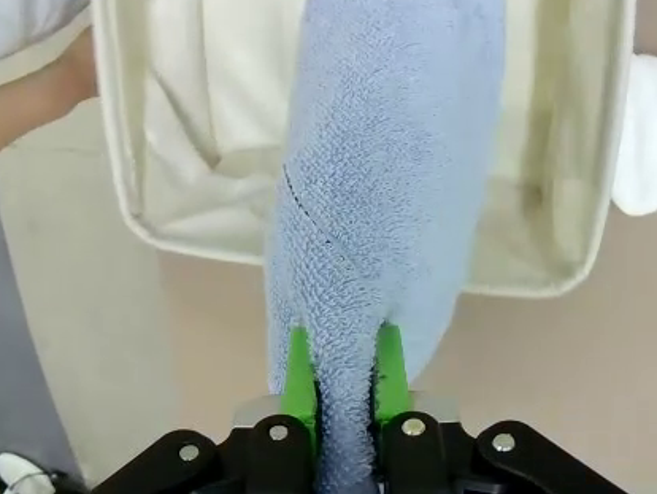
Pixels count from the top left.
In this image, is point (88, 316) over 100 cm away from the camera?
yes
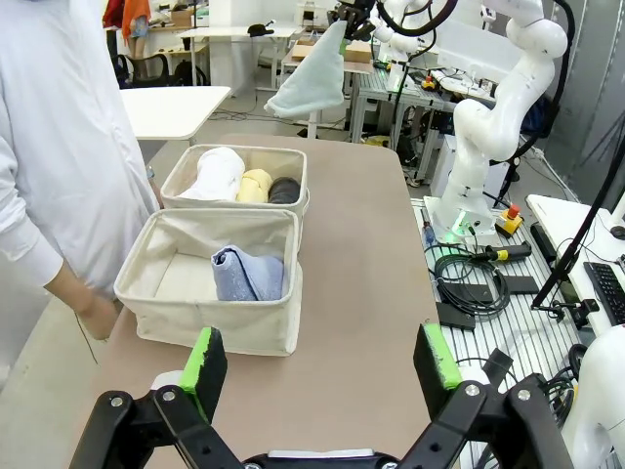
In this image, is point (359, 168) over 200 cm away from the camera?
no
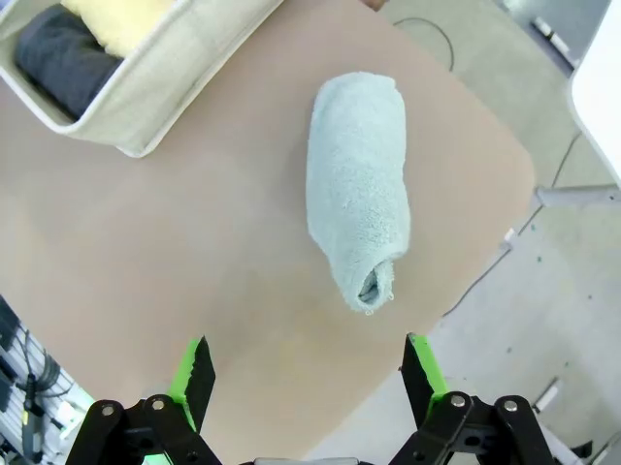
In this image, is point (382, 400) over 59 cm away from the camera?
yes
